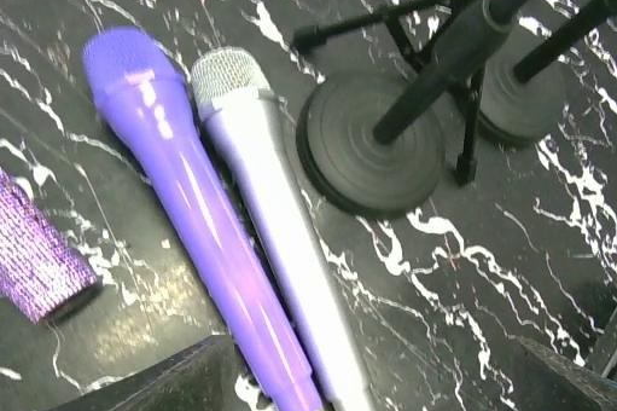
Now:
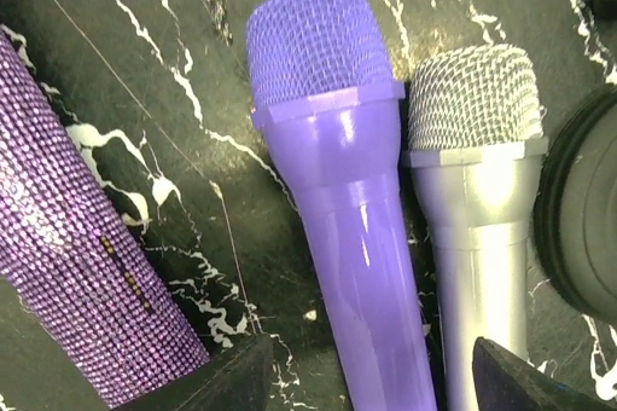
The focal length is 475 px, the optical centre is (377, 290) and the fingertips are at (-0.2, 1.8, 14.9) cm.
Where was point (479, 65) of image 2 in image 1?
[221, 57]
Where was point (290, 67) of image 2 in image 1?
[110, 62]
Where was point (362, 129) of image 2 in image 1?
[162, 93]
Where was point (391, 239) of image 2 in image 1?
[203, 167]
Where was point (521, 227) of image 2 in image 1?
[279, 144]
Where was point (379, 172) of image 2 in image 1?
[180, 120]
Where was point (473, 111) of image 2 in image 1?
[224, 78]
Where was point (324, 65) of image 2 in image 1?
[128, 59]
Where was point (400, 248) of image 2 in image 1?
[211, 175]
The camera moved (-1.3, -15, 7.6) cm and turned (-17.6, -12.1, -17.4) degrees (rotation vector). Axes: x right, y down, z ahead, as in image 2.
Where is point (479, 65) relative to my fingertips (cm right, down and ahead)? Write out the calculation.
Match in image 1: (221, 57)
Lens distortion: small
Without the rotation = (221, 57) rotated by (17.6, 12.1, 17.4) degrees = (418, -181)
Shift in y = -181 − 65 = -246 px
Pixels from centre = -181 − 290 = -471 px
Depth = (focal length × move down − pixels from centre × move ahead) / shift = (475 × (-15) − (-471) × 7.6) / (-246) = (-7125 − (-3579.6)) / (-246) = -3545.4 / (-246) = 14.4 cm
Right of the camera = (x − centre x) × depth / focal length = (479 − 377) × 14.4 / 475 = 3.1 cm
Down from the camera = (y − centre y) × depth / focal length = (65 − 290) × 14.4 / 475 = -6.8 cm
From the fingertips = (right, down, depth) − fingertips = (3.1, -6.8, 14.4) − (-0.2, 1.8, 14.9) = (3.3, -8.6, -0.5) cm
Between the fingers? no
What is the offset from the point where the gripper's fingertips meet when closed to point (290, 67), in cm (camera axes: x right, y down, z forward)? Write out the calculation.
Match in image 1: (110, 62)
Lens distortion: small
Without the rotation = (110, 62) rotated by (17.6, 12.1, 17.4) degrees = (294, -195)
Shift in y = -195 − 67 = -262 px
Pixels from centre = -195 − 290 = -485 px
Depth = (focal length × move down − pixels from centre × move ahead) / shift = (475 × (-15) − (-485) × 7.6) / (-262) = (-7125 − (-3686)) / (-262) = -3439 / (-262) = 13.1 cm
Right of the camera = (x − centre x) × depth / focal length = (290 − 377) × 13.1 / 475 = -2.4 cm
Down from the camera = (y − centre y) × depth / focal length = (67 − 290) × 13.1 / 475 = -6.2 cm
From the fingertips = (right, down, depth) − fingertips = (-2.4, -6.2, 13.1) − (-0.2, 1.8, 14.9) = (-2.2, -8.0, -1.8) cm
Between the fingers? no
